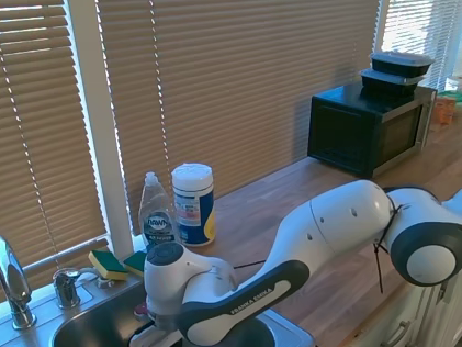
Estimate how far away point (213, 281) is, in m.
0.816
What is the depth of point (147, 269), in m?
0.825
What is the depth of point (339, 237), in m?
0.715
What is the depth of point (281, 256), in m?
0.729
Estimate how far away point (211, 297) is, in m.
0.779
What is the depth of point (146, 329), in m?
0.898
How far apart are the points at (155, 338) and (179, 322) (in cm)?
16.2
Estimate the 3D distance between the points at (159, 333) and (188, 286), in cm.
15.3
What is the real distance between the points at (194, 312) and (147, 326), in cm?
17.8
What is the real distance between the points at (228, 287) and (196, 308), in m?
0.091
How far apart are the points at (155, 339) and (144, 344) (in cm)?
3.2
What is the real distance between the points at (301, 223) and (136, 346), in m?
0.419
